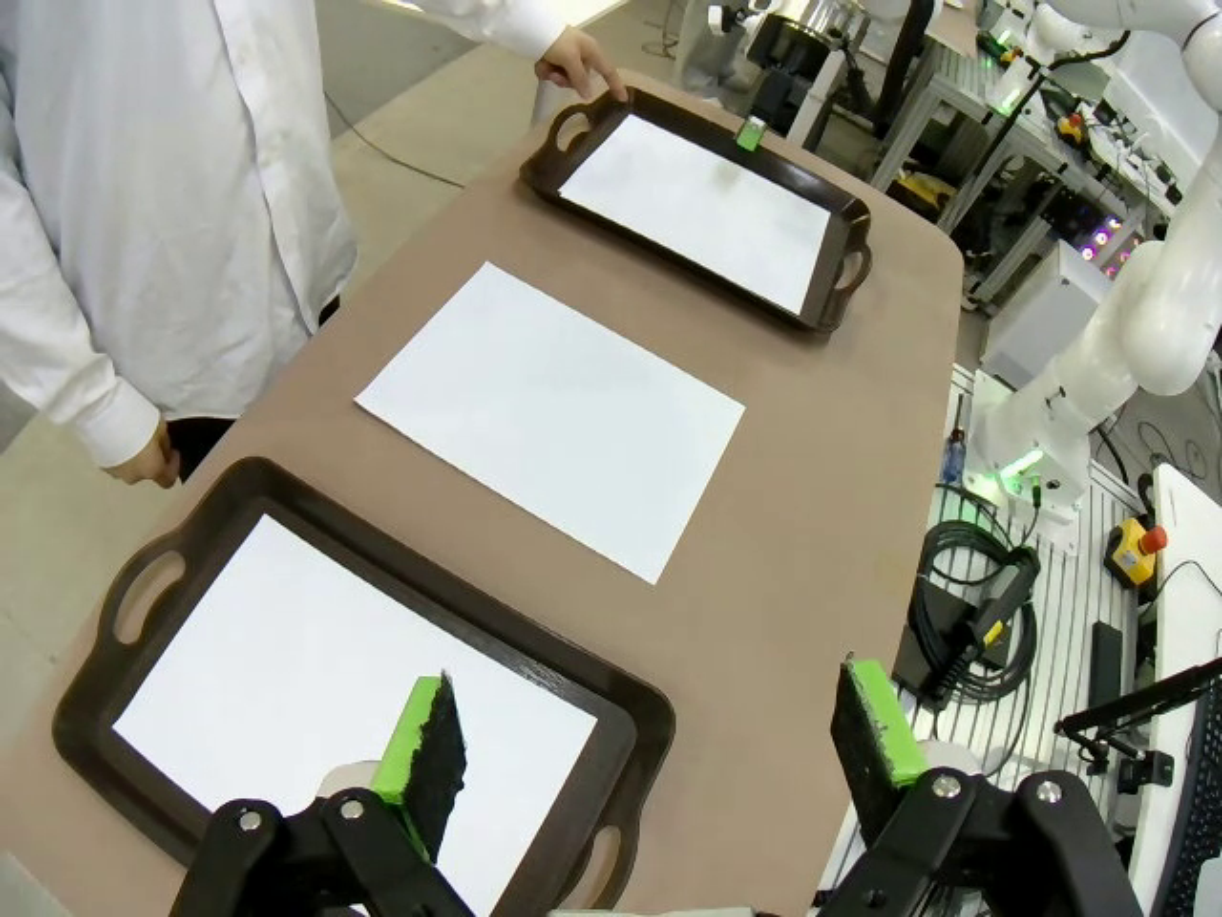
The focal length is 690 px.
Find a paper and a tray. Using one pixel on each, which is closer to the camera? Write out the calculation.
Paper: pixel (562, 415), depth ≈ 60.4 cm
Tray: pixel (613, 774), depth ≈ 46.6 cm
Comparison: 46.6 < 60.4
Closer: tray
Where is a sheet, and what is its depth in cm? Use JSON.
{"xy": [745, 228], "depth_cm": 78.3}
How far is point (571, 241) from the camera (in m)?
0.712
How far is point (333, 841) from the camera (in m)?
0.086
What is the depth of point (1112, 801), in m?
0.668
